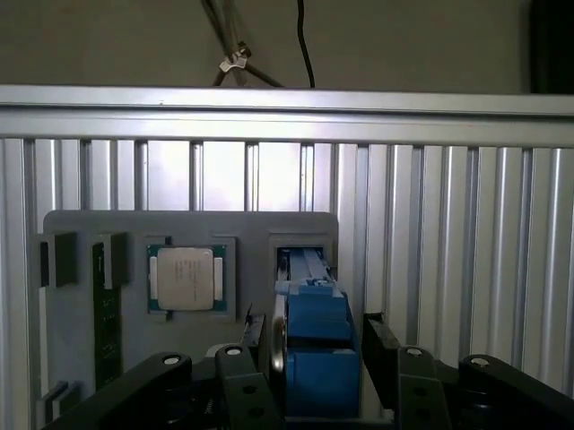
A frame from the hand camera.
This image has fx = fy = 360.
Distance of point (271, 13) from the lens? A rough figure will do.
The camera is 40 inches from point (271, 13).
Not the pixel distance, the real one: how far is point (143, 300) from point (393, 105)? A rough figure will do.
approx 9 inches
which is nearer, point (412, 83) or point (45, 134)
Point (45, 134), I think.
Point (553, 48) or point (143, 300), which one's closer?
Point (143, 300) is the nearer one.
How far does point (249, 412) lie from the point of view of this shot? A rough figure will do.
It's roughly 3 inches from the lens.
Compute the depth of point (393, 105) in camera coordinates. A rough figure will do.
Point (393, 105) sits about 10 inches away.
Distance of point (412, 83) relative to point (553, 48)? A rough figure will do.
About 16 inches, straight-line.
